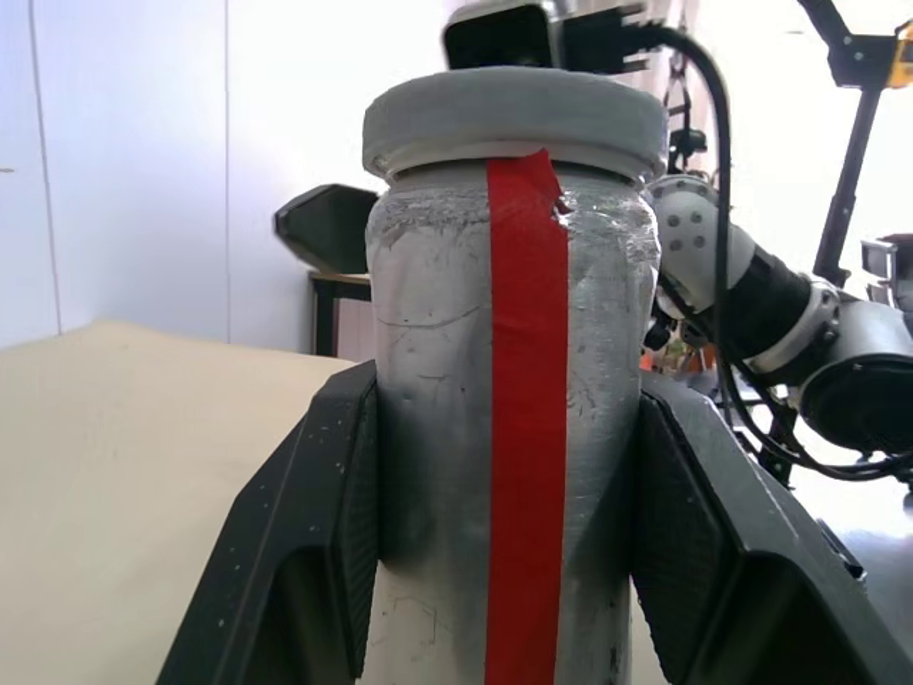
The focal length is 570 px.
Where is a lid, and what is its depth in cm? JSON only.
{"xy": [591, 120], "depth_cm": 7.1}
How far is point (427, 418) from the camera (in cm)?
7.4
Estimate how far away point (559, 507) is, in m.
0.071
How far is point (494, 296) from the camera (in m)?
0.069
